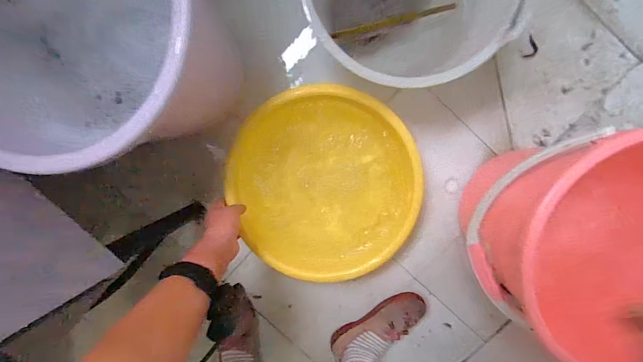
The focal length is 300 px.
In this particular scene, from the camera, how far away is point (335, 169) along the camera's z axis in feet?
1.914

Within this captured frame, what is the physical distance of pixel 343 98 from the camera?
530 mm

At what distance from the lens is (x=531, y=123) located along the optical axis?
604 millimetres

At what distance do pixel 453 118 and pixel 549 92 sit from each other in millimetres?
189

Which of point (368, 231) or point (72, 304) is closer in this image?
point (72, 304)

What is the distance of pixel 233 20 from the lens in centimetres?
56.5

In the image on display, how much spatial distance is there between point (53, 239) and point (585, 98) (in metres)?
0.866

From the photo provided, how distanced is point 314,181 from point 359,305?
0.301m

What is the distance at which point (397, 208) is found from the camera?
0.559m

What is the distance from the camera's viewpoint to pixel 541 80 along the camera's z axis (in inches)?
23.47

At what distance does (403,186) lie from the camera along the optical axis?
55.0cm

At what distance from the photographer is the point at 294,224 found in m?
0.586

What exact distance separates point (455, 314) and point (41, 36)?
849 millimetres

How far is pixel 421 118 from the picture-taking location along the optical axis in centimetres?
64.0

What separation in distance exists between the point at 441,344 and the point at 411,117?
50.0 centimetres

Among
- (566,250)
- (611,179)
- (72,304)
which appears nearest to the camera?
(72,304)

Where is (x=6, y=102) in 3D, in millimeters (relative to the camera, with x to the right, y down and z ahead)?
(-376, -94, 363)

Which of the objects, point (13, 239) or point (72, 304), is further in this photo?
point (72, 304)

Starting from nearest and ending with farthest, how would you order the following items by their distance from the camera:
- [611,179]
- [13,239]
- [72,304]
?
[13,239], [72,304], [611,179]

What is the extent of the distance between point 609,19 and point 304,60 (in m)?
0.567

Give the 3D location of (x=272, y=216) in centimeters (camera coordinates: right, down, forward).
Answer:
(-9.4, 6.8, 57.6)

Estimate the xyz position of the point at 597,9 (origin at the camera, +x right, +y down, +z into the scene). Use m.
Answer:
(0.507, -0.314, 0.557)
